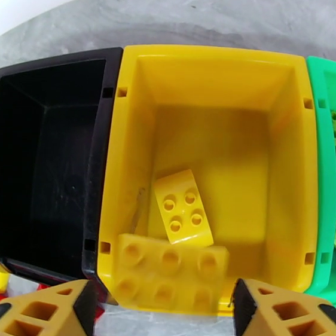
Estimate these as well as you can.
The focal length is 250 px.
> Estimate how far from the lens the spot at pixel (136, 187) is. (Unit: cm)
16.4 centimetres
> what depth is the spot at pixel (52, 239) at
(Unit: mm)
214 millimetres
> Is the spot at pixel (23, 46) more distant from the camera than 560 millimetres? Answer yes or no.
no
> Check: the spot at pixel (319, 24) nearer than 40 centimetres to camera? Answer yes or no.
yes
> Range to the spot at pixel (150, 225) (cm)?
20.2 centimetres
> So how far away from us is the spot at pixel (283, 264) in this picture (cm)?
14.0 centimetres
